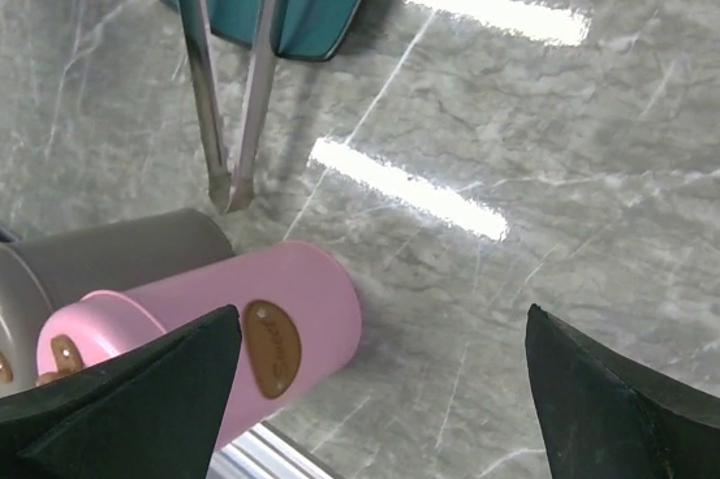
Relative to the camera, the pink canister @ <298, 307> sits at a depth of 31 centimetres.
